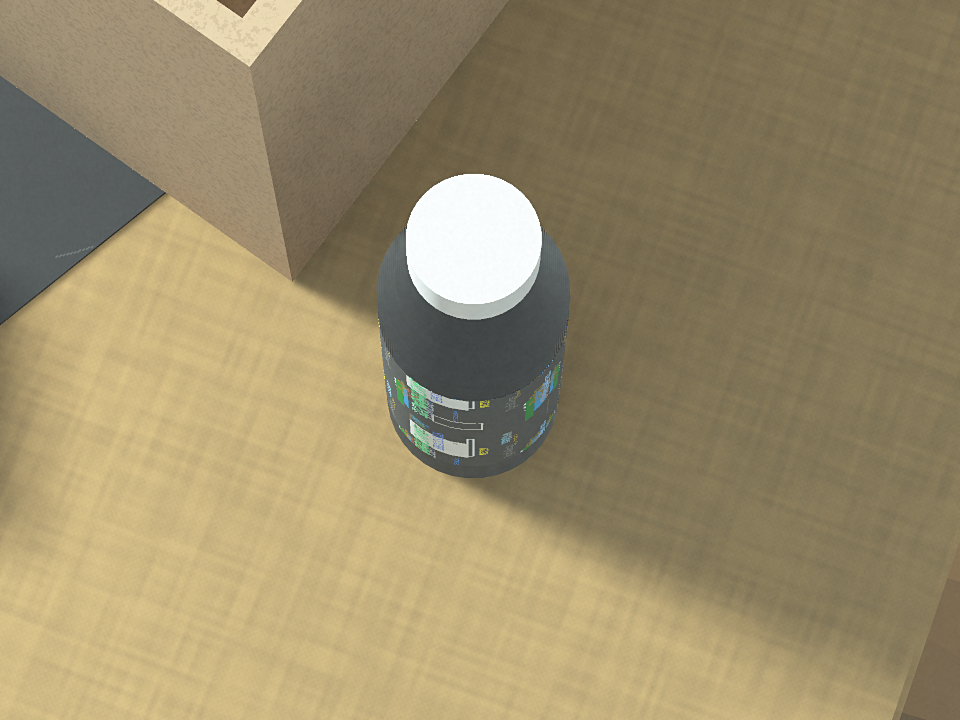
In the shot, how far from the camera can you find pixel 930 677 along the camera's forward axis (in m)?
1.777

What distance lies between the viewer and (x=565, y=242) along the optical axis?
33.57 inches

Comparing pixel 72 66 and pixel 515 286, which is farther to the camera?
pixel 72 66

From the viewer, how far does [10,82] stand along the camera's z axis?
862 millimetres

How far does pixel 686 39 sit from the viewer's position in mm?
867

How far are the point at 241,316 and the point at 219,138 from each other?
0.318ft

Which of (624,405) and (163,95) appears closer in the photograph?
(163,95)

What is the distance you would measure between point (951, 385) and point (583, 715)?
13.2 centimetres

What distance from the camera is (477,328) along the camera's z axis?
2.358 ft

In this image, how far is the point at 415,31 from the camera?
31.34 inches

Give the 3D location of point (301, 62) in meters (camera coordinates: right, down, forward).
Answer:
(-0.040, -0.067, 0.719)

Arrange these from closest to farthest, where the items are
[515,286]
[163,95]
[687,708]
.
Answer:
[515,286] → [163,95] → [687,708]

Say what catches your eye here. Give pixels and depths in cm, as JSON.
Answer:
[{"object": "bottle", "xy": [473, 328], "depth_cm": 71.9}]

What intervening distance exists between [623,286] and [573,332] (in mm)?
19

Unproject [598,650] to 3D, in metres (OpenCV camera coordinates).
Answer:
(0.031, 0.075, 0.825)

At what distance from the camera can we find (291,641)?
82.6cm

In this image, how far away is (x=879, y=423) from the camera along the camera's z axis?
0.841 m
